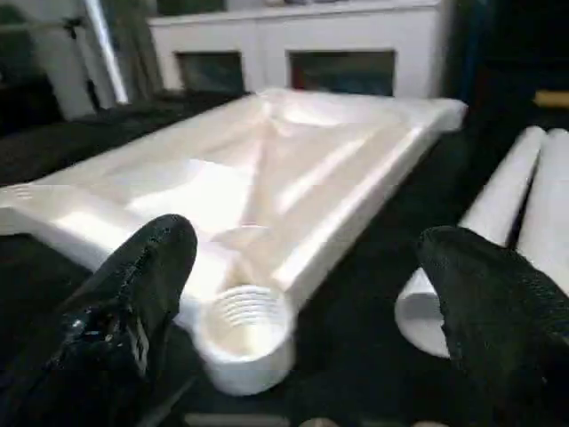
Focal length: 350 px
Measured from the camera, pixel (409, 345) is 22 cm away.
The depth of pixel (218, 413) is 19 cm.
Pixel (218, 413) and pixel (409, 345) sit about 12 cm from each other.
